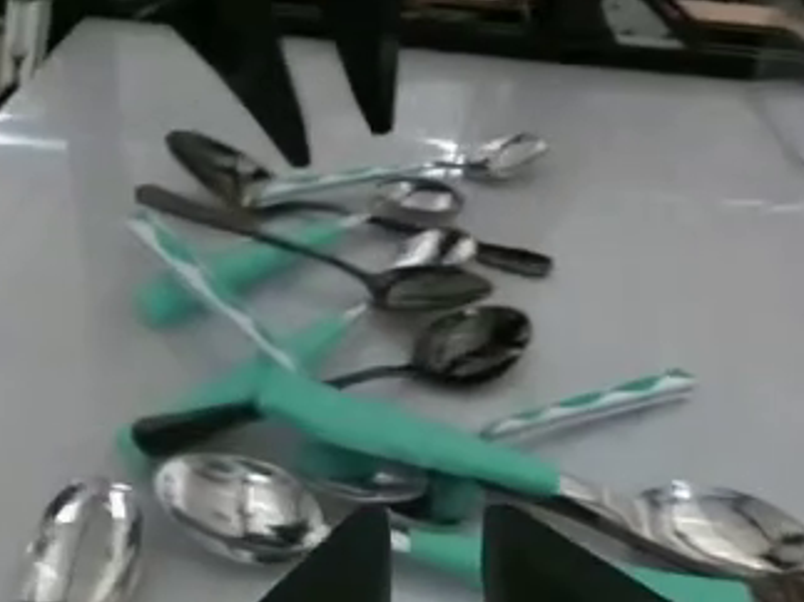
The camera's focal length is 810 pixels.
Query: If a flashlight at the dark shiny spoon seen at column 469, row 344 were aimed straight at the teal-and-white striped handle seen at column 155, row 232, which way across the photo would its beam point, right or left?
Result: left
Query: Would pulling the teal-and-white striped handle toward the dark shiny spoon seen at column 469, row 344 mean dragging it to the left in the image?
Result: no
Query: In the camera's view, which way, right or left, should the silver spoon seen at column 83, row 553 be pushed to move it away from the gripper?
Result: left
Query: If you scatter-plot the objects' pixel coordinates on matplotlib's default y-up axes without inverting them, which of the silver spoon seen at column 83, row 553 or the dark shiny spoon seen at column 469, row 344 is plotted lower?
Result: the dark shiny spoon
